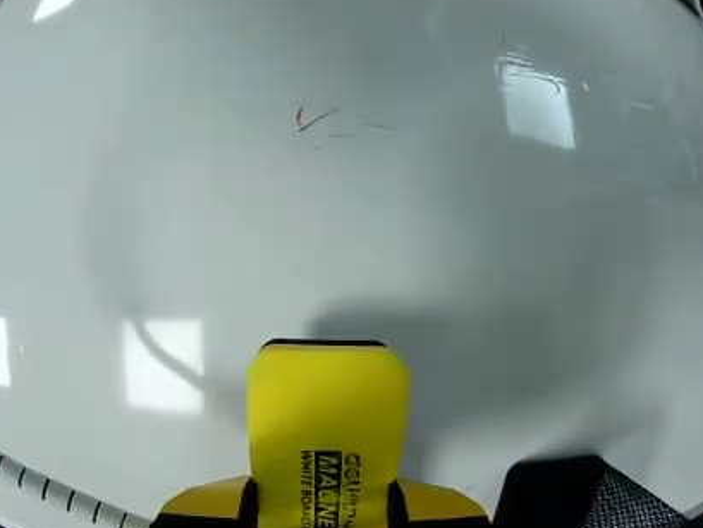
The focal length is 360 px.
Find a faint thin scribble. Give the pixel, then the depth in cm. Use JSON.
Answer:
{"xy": [317, 119], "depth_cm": 16.3}

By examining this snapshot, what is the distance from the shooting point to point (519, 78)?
0.569 ft

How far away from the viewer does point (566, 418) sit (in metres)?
0.161

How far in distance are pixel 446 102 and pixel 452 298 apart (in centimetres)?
9.9

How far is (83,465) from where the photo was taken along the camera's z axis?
14.2 centimetres

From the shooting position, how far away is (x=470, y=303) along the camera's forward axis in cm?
16.2

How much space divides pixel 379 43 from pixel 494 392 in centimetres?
18.8

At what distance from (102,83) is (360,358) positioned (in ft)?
0.693

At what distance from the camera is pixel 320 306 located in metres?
0.157

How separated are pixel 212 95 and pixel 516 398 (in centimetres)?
21.5

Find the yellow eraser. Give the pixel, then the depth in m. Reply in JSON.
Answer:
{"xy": [330, 439], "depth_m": 0.100}

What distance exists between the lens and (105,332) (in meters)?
0.149

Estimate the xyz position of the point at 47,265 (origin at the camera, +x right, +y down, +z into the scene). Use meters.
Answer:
(-0.167, -0.008, 0.149)

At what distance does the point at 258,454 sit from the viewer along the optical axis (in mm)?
98

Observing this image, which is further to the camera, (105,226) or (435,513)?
(105,226)

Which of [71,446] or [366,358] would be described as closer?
[366,358]

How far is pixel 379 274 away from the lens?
0.160 metres

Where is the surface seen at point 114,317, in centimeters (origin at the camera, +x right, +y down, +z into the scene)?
(-11.7, 2.2, 15.0)
